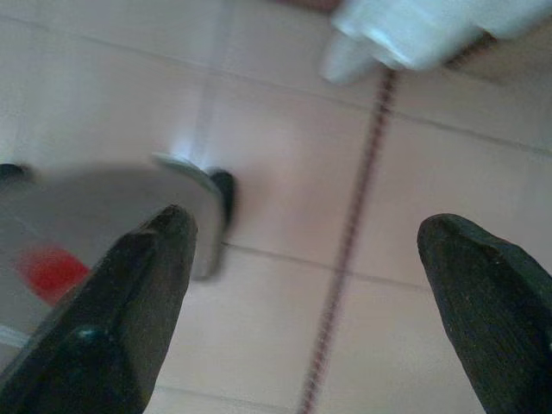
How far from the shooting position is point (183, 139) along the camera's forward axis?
615 mm

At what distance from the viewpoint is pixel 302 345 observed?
0.66 meters

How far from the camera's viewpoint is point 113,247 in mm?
72

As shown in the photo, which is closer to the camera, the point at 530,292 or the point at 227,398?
the point at 530,292

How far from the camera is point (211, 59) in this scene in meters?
0.60

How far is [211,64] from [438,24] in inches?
16.33

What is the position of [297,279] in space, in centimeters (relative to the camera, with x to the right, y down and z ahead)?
(4.5, 14.2, 64.7)

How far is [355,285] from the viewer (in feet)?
2.14

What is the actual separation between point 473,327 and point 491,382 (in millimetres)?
11

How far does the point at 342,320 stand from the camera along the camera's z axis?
66.0 cm

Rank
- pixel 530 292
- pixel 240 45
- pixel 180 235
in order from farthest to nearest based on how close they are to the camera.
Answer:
1. pixel 240 45
2. pixel 180 235
3. pixel 530 292

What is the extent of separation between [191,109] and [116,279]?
58.6 centimetres

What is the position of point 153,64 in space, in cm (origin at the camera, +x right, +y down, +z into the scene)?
(-20.8, -23.9, 59.8)

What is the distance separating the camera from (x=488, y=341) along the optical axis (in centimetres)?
6.9

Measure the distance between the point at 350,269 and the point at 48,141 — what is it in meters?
0.59

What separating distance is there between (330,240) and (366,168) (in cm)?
14.6

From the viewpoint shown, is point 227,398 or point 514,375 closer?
point 514,375

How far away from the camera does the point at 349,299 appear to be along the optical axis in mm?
655

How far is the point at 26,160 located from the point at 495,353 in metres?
0.73

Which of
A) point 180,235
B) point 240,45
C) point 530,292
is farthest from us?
point 240,45

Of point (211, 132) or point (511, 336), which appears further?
point (211, 132)

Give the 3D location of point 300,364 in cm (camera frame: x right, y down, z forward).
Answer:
(5.2, 31.2, 66.7)

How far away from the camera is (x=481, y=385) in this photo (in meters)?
0.07
